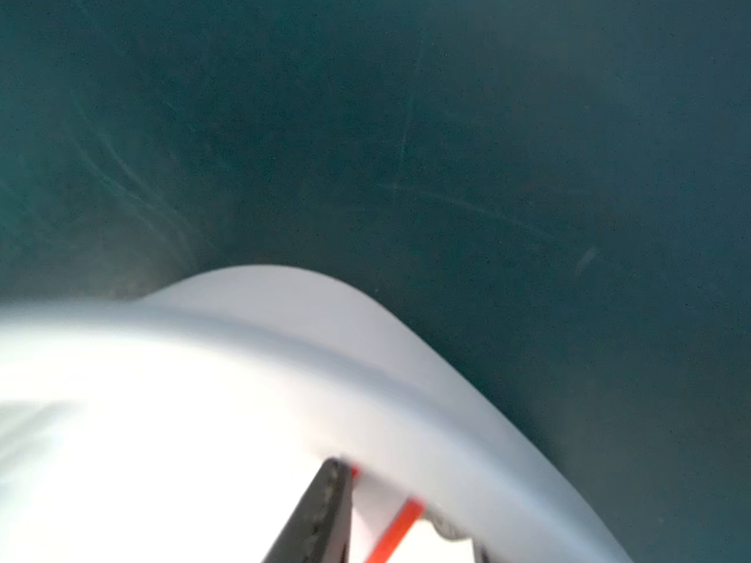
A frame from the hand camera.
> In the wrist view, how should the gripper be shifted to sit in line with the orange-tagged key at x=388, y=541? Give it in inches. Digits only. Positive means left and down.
[0.1, 0.5]
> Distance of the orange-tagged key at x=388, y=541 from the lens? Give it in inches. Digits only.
3.9
